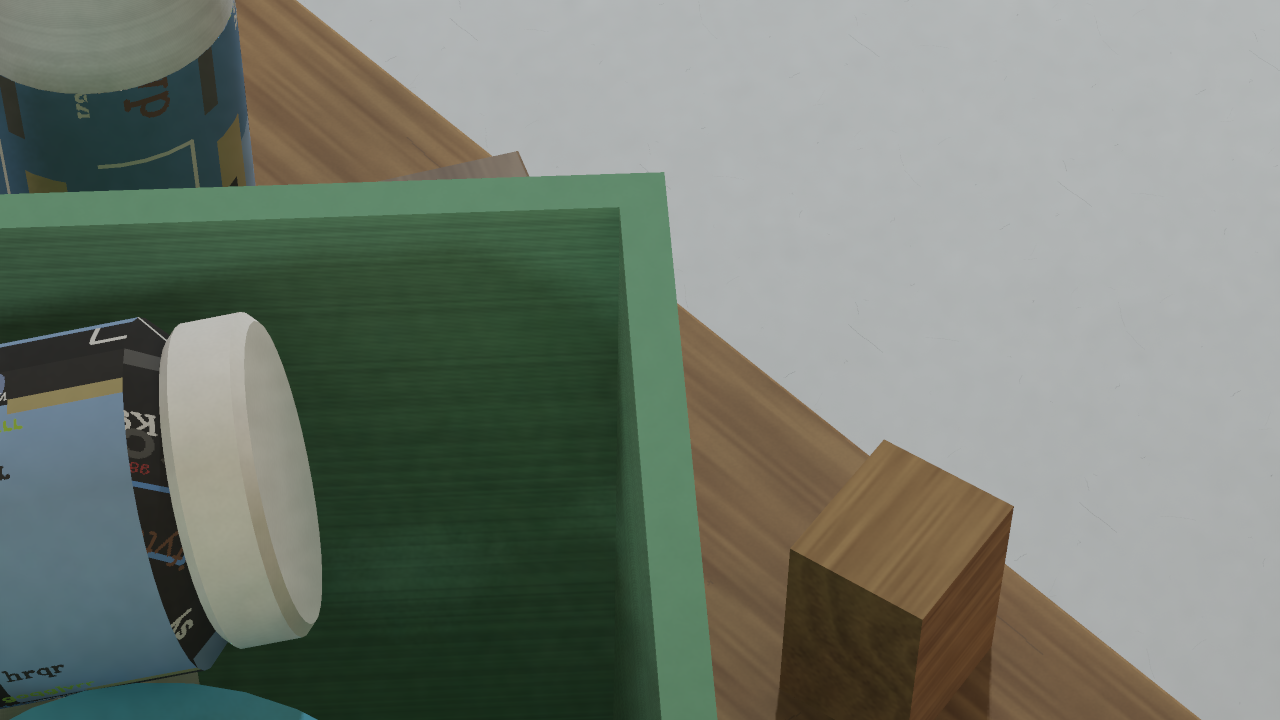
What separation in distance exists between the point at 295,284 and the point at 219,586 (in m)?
0.086

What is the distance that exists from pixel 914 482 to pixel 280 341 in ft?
0.532

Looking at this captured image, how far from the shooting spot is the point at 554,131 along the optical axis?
6.734ft

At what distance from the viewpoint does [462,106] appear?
2068 mm

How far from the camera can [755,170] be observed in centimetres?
203.0

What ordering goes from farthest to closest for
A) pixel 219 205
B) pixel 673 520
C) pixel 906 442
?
1. pixel 906 442
2. pixel 219 205
3. pixel 673 520

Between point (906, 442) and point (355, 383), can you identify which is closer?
point (355, 383)

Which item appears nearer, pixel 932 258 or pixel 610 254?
pixel 610 254

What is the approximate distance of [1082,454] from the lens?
186.6cm

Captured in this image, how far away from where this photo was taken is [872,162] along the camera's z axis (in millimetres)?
2036

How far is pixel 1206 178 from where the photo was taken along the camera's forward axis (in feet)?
6.661

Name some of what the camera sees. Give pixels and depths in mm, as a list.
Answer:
- block (893, 591): 670 mm

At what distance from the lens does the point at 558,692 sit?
2.270ft

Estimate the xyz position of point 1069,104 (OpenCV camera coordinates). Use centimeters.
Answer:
(28.9, -17.2, 207.7)

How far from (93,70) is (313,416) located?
10.8cm

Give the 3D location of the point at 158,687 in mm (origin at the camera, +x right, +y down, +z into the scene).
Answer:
(-85, 58, 545)

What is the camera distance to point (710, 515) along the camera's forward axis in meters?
0.751

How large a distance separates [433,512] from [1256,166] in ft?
4.839
